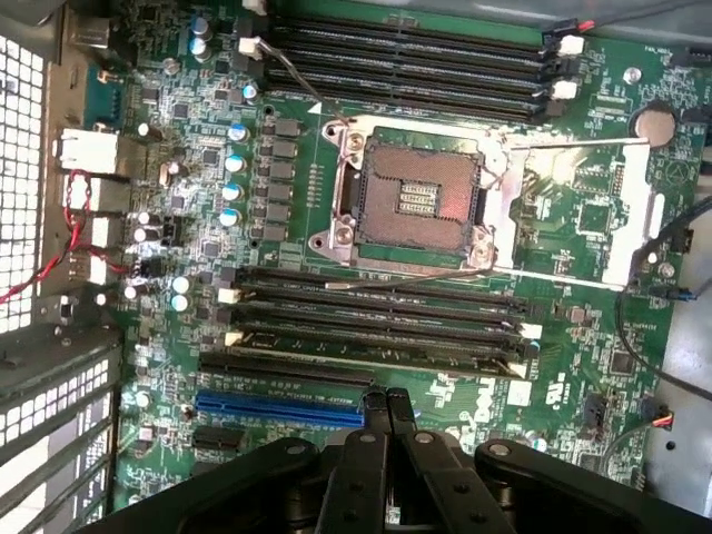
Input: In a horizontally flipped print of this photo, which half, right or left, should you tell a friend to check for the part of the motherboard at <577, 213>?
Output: left
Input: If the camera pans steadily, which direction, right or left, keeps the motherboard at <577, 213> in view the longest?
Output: right
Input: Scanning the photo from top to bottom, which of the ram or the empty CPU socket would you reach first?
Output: the empty CPU socket
